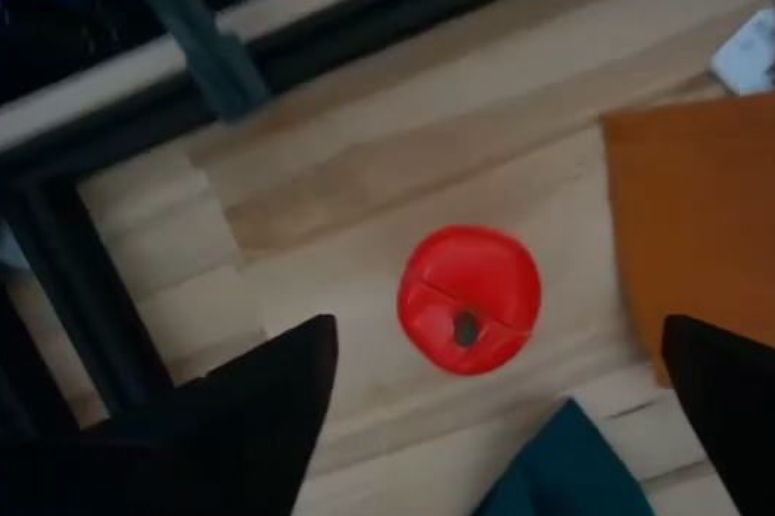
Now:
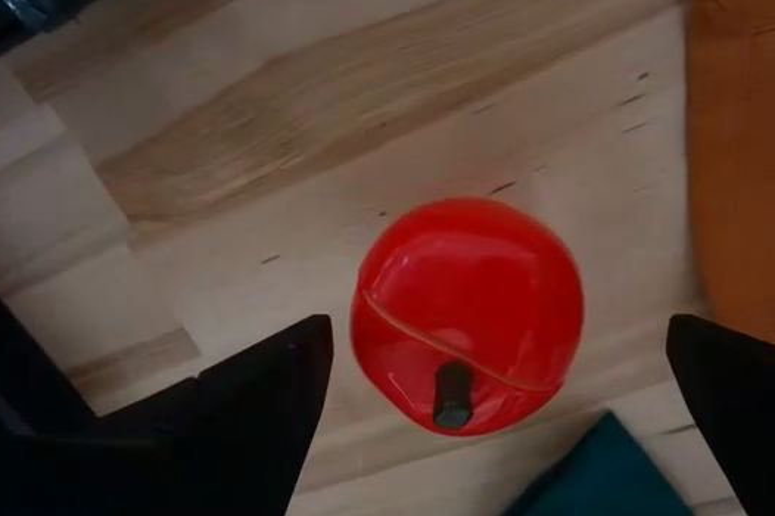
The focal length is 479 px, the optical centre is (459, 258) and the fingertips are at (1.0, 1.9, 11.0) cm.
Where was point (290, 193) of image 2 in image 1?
[354, 231]
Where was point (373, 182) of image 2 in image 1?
[408, 224]
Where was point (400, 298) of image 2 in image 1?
[435, 276]
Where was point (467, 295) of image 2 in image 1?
[475, 274]
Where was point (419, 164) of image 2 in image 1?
[438, 213]
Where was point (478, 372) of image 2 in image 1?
[480, 319]
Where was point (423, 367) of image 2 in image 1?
[448, 320]
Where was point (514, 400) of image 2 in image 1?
[505, 338]
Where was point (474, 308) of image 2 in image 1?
[479, 281]
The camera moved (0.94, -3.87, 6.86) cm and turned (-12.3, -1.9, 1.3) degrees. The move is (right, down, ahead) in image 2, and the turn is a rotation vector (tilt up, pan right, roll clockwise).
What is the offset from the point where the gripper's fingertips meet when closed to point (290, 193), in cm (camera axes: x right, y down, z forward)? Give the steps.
In image 1: (354, 231)
Lens distortion: small
Corrected for the turn = (354, 231) rotated by (12.3, 1.9, -1.3) degrees = (365, 128)
Disparity in x = 365 - 290 = 75 px
Pixels from centre = 365 - 459 = -94 px
Depth = (focal length · move right - pixels from centre · move ahead) / disparity = (479 · 0.94 - (-94) · 6.86) / 75 = (450.26 - (-644.84)) / 75 = 1095.1 / 75 = 14.6 cm
Right of the camera = (x - centre x) · depth / focal length = (290 - 459) · 14.6 / 479 = -5.2 cm
Down from the camera = (y - centre y) · depth / focal length = (193 - 258) · 14.6 / 479 = -2.0 cm
From the fingertips = (right, down, depth) - fingertips = (-5.2, -2.0, 14.6) - (1.0, 1.9, 11.0) = (-6.2, -3.9, 3.6) cm
Between the fingers? no
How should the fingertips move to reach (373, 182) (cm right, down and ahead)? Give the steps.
In image 1: (408, 224)
Lens distortion: small
Corrected for the turn = (408, 224) rotated by (12.3, 1.9, -1.3) degrees = (420, 119)
Disparity in y = 119 - 182 = -63 px
Pixels from centre = 119 - 258 = -139 px
Depth = (focal length · move down - pixels from centre · move ahead) / disparity = (479 · (-3.87) - (-139) · 6.86) / (-63) = (-1853.73 - (-953.54)) / (-63) = -900.19 / (-63) = 14.3 cm
Right of the camera = (x - centre x) · depth / focal length = (373 - 459) · 14.3 / 479 = -2.6 cm
Down from the camera = (y - centre y) · depth / focal length = (182 - 258) · 14.3 / 479 = -2.3 cm
From the fingertips = (right, down, depth) - fingertips = (-2.6, -2.3, 14.3) - (1.0, 1.9, 11.0) = (-3.6, -4.2, 3.3) cm
Between the fingers? no
